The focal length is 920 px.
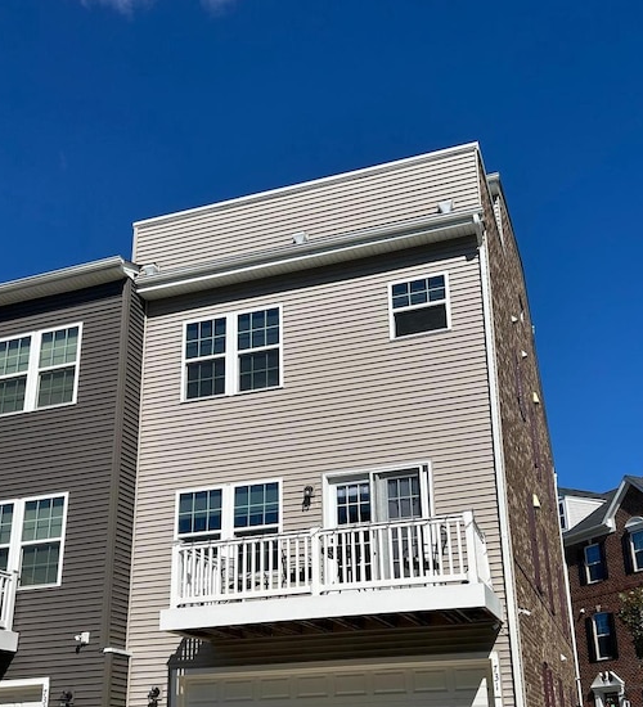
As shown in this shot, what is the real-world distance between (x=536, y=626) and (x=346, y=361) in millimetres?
5531

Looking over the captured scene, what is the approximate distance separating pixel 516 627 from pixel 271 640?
3667 mm

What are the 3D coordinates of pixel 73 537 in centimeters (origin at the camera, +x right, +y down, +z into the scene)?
(-403, 301, 1510)

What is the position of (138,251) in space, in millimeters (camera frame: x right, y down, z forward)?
(-3462, -1929, 17707)

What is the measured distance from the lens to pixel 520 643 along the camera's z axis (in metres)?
12.8

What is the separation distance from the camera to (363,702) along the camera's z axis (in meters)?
13.1

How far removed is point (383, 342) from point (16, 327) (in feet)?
22.9

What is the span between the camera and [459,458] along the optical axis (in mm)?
13790

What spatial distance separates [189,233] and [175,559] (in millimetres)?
6706

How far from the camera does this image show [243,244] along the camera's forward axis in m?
17.0

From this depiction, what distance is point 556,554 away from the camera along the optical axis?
74.5 feet

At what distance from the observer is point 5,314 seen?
1740 centimetres

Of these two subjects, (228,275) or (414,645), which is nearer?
(414,645)

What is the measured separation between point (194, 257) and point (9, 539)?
5.89 meters

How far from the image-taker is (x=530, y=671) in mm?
13695

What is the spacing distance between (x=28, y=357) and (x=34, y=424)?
1.34m

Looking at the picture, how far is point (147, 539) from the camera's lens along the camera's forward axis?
15320 mm

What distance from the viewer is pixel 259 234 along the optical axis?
16.9 metres

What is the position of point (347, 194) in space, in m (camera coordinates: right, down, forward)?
(0.47, -2.82, 16.56)

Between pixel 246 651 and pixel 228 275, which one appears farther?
pixel 228 275
